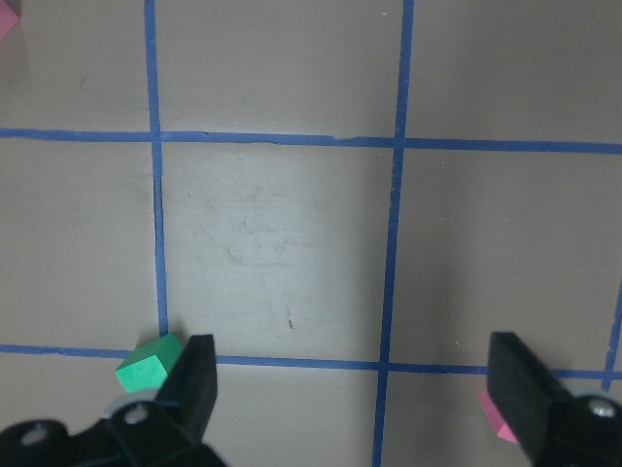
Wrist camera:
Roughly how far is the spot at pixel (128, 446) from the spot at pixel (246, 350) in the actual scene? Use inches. approximately 15.9 inches
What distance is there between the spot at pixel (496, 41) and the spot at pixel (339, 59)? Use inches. approximately 5.9 inches
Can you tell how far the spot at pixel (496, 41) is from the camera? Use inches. approximately 16.8 inches
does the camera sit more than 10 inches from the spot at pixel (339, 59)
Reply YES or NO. YES
